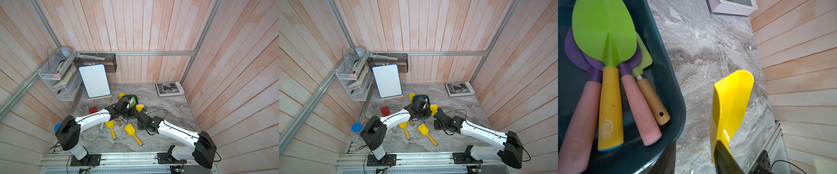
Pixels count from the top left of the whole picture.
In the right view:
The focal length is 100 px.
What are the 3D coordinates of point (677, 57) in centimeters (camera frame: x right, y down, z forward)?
(-4.0, -7.0, 23.0)

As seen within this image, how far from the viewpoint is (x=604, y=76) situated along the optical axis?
13.4cm

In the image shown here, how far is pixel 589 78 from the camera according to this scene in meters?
0.143

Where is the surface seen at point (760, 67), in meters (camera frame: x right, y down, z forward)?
(0.315, -0.098, 0.470)

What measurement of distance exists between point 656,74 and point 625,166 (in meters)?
0.134

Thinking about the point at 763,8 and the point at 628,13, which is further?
the point at 763,8

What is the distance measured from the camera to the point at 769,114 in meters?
0.472

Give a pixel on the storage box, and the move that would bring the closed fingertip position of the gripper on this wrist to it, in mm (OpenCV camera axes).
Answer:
(666, 84), offset (-48, -58, 70)

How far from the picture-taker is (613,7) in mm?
137

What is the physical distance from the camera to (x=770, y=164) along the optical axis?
0.411 metres

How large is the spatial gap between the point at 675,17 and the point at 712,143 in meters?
0.266

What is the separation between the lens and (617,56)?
0.148 m

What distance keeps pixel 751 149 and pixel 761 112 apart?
157mm

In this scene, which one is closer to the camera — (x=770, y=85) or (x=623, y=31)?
(x=623, y=31)

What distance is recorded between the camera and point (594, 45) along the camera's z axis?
13.5cm

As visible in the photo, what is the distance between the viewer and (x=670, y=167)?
0.072 m

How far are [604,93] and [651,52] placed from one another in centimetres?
8.9

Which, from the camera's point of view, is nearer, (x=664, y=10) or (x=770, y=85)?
(x=664, y=10)
